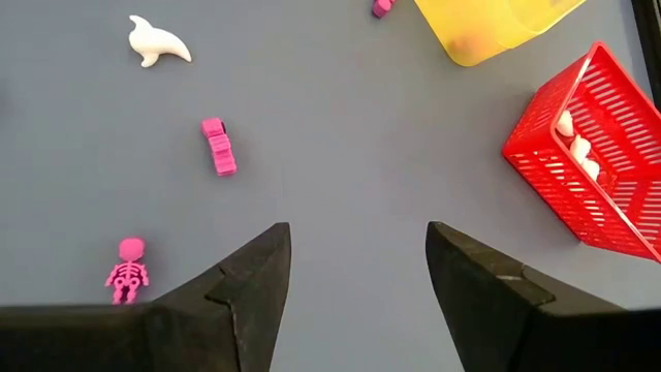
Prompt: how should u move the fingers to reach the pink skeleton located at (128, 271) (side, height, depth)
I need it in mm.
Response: You'd move 111 mm left, 43 mm down and 46 mm forward.

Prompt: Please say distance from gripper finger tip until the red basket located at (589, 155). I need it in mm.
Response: I estimate 325 mm.

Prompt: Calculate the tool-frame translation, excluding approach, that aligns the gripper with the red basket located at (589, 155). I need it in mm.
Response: Aligning the claw with the red basket located at (589, 155) in the gripper's own frame takes 240 mm right and 31 mm down.

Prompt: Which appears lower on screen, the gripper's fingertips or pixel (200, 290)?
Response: In the photo, pixel (200, 290) appears lower than the gripper's fingertips.

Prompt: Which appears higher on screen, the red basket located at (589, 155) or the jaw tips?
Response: In the image, the red basket located at (589, 155) appears higher than the jaw tips.

